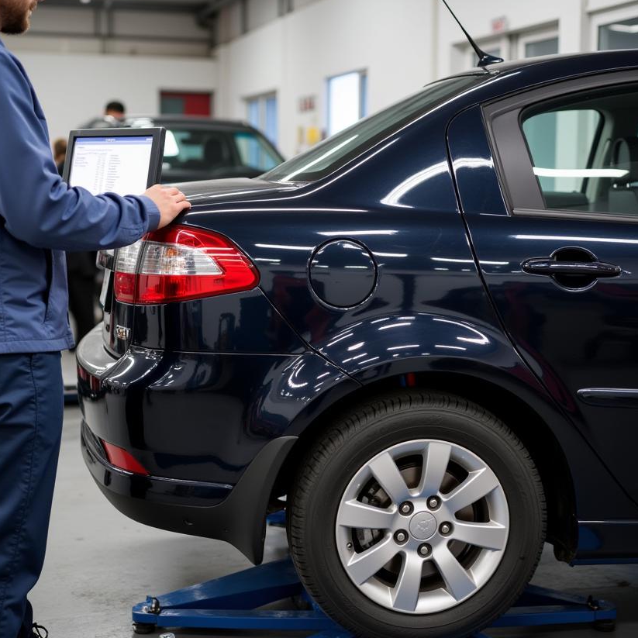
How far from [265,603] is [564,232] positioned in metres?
1.27

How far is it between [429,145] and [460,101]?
0.48 ft

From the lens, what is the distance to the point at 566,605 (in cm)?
256

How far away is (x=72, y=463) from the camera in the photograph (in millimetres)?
4207

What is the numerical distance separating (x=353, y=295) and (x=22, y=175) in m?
0.76

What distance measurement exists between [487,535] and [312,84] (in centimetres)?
1209

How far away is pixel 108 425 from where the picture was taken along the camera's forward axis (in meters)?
2.23

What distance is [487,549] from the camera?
225cm

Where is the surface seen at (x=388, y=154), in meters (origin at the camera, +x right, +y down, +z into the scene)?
(0.16, -0.38, 2.23)

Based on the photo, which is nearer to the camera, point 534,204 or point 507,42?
point 534,204

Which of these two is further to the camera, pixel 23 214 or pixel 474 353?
pixel 474 353

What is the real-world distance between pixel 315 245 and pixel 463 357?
0.41 metres

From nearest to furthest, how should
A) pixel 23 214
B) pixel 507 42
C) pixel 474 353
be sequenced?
1. pixel 23 214
2. pixel 474 353
3. pixel 507 42

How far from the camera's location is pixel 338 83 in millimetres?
12951

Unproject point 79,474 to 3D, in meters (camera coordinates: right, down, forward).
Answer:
(-1.01, 0.65, 4.06)

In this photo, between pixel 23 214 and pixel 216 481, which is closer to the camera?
pixel 23 214

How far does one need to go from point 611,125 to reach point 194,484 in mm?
1582

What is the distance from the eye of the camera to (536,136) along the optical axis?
2.49 metres

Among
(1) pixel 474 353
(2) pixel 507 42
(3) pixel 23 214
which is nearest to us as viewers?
(3) pixel 23 214

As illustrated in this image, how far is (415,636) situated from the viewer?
2251 mm

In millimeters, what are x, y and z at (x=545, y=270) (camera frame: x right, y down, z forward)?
(510, -110, 2168)

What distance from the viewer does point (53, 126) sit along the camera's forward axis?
18.0 m

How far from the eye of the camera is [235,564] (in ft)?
10.1
